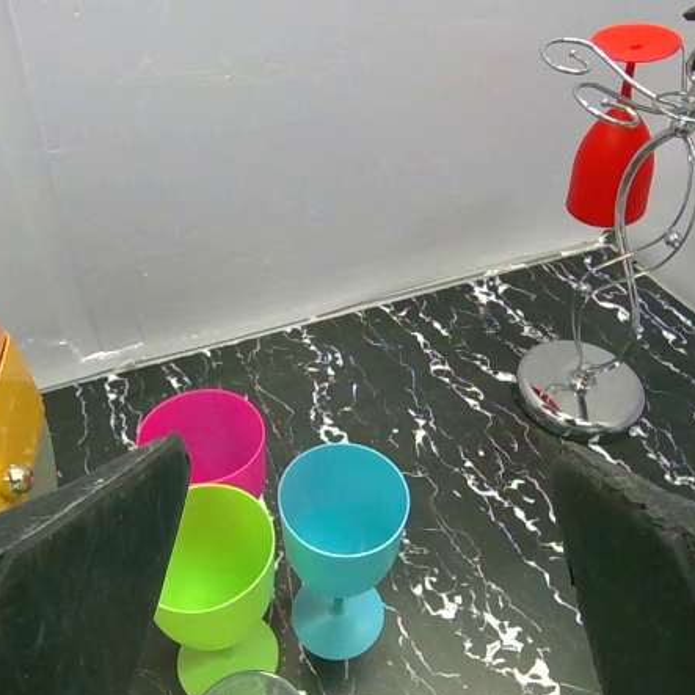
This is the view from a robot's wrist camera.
<question>Trimming a strip off just one side edge, which side, right or left, would you crop to cut out the blue cup at 342,493 but keep the green cup at 226,542?
A. right
B. left</question>
<answer>A. right</answer>
<question>If this photo were rotated 180 degrees, which side of the blue cup at 342,493 would the green cup at 226,542 be on: right or left?
A. left
B. right</question>
<answer>B. right</answer>
<question>Pushing it away from the image centre, which direction does the pink cup at 220,427 go: right or left?
A. right
B. left</question>
<answer>B. left</answer>
